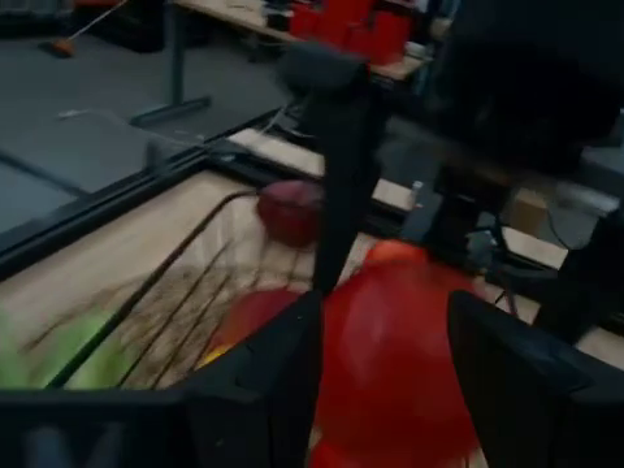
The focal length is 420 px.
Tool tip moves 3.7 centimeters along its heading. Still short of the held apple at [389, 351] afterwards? no
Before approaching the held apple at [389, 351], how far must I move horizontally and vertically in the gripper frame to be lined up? right 0.2 centimeters, down 2.7 centimeters
